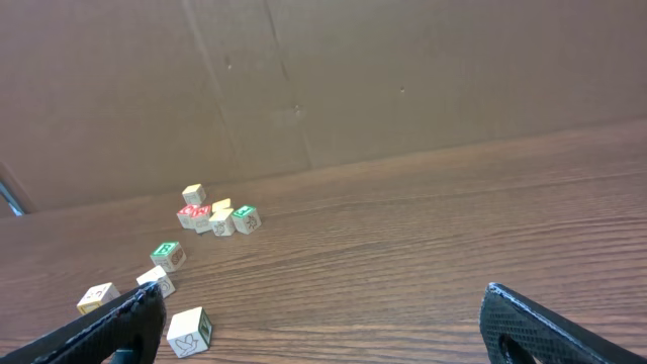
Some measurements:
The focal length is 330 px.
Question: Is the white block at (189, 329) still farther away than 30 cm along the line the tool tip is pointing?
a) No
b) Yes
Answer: a

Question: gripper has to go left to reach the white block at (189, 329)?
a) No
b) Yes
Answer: b

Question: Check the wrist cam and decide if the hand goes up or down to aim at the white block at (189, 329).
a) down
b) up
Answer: a

